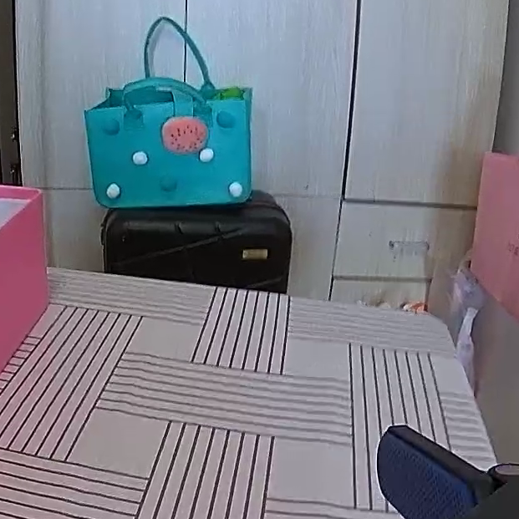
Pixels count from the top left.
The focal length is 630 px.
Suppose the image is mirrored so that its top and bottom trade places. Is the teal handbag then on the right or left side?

left

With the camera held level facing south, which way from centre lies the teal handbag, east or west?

east

